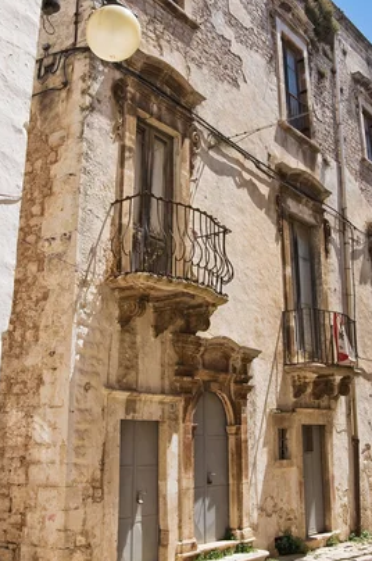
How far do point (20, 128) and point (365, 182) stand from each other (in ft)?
43.6

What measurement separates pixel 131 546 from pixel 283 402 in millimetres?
3989

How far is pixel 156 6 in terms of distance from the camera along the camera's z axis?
29.8ft

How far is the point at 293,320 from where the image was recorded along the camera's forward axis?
11.1 meters

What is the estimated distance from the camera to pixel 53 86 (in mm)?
8025

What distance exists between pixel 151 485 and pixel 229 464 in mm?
1762

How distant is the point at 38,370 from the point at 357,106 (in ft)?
37.8

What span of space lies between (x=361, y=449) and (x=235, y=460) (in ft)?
13.9

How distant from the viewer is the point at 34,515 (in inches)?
273

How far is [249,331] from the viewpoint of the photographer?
10.0 meters

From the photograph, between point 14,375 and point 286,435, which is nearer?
point 14,375

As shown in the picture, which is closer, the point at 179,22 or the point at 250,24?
the point at 179,22

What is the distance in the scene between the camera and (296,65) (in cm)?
1325

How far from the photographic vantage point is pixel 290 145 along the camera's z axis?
39.9ft

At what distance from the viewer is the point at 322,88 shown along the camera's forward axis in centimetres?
1390

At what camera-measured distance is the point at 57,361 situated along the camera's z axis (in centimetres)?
706

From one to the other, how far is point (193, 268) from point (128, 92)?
2487mm

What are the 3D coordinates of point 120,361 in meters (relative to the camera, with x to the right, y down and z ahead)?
(-0.77, 0.95, 7.57)

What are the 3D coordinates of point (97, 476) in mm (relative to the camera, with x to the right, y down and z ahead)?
(-947, 2110, 7037)

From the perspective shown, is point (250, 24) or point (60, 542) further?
point (250, 24)

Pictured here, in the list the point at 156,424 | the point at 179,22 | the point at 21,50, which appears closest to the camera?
the point at 21,50

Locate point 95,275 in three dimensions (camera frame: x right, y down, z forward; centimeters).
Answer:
(-105, -6, 740)

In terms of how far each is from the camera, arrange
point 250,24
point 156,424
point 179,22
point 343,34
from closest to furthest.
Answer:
point 156,424, point 179,22, point 250,24, point 343,34
